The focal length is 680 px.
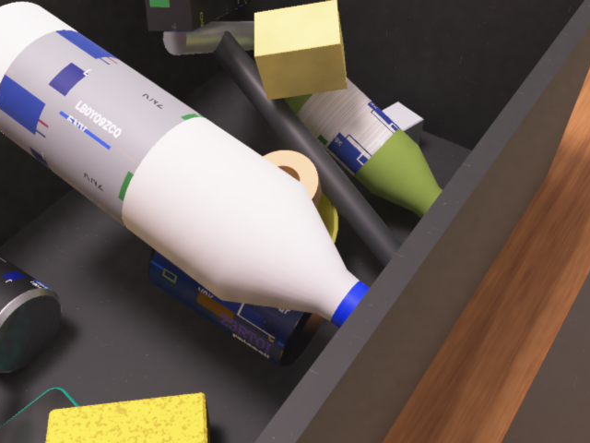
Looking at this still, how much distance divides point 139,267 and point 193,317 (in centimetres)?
7.6

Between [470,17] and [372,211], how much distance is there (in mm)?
210

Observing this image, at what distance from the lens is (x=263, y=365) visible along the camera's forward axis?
55.1cm

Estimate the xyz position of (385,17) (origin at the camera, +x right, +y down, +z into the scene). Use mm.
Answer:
(90, -203, 681)

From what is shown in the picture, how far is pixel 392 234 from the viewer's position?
56.9 centimetres

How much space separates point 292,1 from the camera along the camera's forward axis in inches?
28.96

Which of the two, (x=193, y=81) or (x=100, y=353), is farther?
(x=193, y=81)

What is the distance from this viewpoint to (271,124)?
594mm

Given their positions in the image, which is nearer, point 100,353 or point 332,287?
point 332,287

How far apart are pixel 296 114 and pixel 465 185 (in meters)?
0.24

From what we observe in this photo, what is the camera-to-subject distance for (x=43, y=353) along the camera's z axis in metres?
0.56

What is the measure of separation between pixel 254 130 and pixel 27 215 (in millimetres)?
252

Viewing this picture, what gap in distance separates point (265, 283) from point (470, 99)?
38.3cm

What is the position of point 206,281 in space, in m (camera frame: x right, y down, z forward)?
(-0.052, 0.036, 0.405)

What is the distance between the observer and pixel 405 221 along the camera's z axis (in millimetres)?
657

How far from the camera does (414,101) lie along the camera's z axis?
0.73 metres

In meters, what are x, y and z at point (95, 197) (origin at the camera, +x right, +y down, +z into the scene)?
(-0.126, -0.015, 0.427)

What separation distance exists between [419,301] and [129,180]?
183mm

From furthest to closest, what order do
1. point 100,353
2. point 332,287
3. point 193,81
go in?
point 193,81, point 100,353, point 332,287

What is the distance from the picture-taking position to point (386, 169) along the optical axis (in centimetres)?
59.9

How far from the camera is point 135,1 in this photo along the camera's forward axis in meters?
0.65

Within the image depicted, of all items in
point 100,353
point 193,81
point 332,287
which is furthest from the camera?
point 193,81
